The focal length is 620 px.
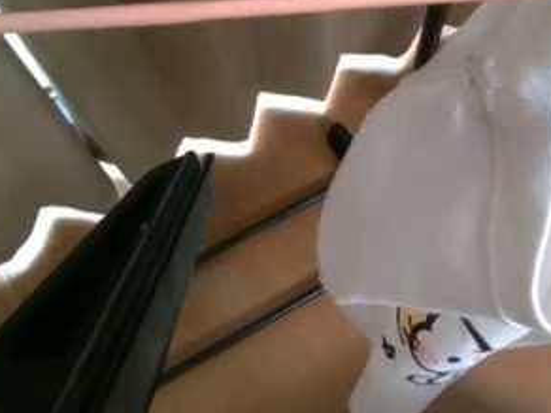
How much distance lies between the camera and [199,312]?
1.16 metres

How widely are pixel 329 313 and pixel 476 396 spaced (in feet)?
0.98

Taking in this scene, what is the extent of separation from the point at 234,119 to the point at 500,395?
0.70 metres

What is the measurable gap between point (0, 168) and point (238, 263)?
412 mm

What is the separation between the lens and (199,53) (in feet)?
3.27

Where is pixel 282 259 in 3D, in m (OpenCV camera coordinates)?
(0.016, 0.098, 1.177)

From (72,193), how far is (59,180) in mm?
51

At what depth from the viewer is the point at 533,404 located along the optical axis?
1029 millimetres

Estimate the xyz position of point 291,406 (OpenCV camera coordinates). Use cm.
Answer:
(3.0, 34.0, 107.2)

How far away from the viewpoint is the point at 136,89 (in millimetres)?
1020

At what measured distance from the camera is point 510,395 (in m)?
1.04

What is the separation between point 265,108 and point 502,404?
727 mm

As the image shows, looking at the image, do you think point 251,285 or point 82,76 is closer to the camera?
point 82,76

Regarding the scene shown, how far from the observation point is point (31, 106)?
3.046 ft

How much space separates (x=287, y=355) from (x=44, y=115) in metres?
0.55

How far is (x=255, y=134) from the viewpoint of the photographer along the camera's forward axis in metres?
1.28

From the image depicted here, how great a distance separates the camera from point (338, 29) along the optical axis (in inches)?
44.04

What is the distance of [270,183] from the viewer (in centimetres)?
123.9

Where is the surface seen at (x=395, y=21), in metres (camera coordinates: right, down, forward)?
(0.232, -0.361, 1.178)
